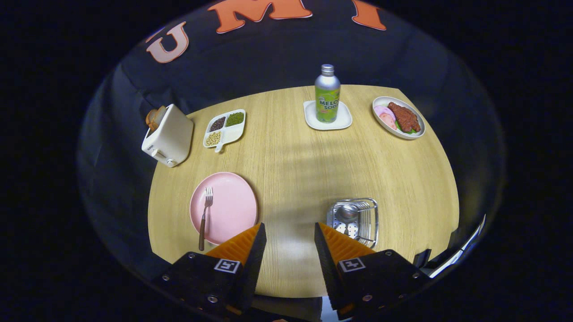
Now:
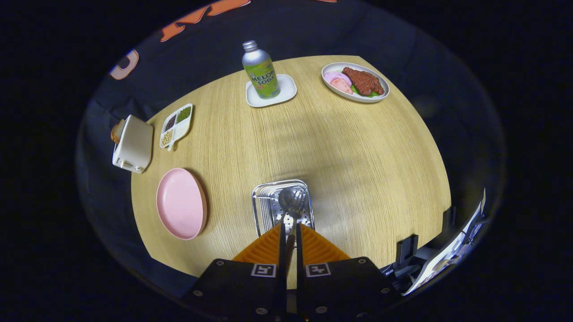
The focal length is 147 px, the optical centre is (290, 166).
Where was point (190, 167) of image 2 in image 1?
[241, 174]
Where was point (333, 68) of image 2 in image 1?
[380, 101]
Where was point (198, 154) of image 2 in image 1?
[252, 162]
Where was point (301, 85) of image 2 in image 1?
[354, 114]
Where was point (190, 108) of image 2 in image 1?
[242, 114]
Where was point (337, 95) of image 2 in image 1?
[384, 129]
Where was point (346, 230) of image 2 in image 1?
[382, 242]
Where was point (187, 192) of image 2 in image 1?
[237, 198]
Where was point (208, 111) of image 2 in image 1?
[263, 122]
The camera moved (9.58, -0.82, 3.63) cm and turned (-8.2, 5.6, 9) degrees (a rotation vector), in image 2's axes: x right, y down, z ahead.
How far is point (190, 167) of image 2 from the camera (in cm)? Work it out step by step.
In image 1: (241, 174)
Lens distortion: too large to triangulate
Estimated depth ≈ 32.0 cm
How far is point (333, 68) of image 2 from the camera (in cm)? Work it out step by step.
In image 1: (380, 101)
Lens distortion: too large to triangulate
Estimated depth ≈ 34.3 cm
